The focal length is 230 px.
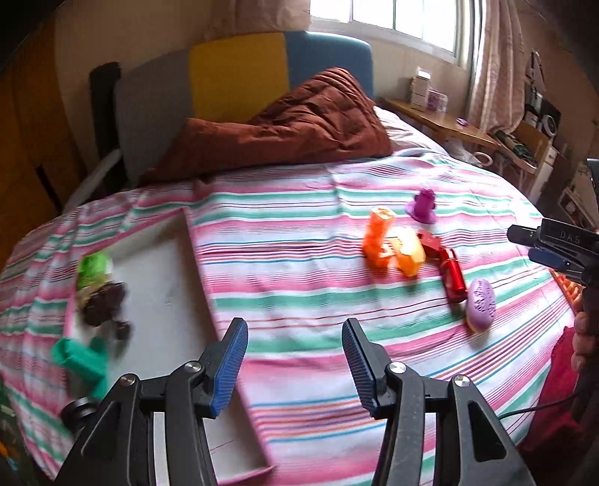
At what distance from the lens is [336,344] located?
18.9 cm

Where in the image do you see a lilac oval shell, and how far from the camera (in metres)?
(480,304), 0.181 metres

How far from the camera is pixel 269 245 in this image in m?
0.26

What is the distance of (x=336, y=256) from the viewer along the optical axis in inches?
10.00

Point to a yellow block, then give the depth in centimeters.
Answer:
(410, 254), 23.0 centimeters

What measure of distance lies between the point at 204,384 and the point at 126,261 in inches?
10.61

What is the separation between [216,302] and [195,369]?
0.15 meters

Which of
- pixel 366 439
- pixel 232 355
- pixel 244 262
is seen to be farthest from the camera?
pixel 244 262

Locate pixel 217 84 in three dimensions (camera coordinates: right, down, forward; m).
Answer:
(-0.289, -0.663, 0.638)

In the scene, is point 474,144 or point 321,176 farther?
point 474,144

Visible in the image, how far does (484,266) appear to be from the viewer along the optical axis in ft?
0.81

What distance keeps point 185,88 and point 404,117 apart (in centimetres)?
96.0

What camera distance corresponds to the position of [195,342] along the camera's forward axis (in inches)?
7.26

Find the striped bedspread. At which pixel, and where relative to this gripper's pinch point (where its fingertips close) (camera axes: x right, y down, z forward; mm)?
(299, 269), offset (6, -26, 113)

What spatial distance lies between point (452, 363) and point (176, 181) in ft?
1.62

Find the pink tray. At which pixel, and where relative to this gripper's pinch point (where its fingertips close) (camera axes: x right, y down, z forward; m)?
(194,284), offset (-0.104, -0.010, 0.094)

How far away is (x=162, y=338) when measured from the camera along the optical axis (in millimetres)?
185

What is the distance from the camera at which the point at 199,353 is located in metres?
0.18

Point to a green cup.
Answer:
(80, 360)

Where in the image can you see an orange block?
[378, 239]

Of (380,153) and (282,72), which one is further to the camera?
(282,72)

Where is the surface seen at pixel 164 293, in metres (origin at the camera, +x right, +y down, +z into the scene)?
(-0.139, 0.035, 0.218)

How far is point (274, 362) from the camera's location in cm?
17.7
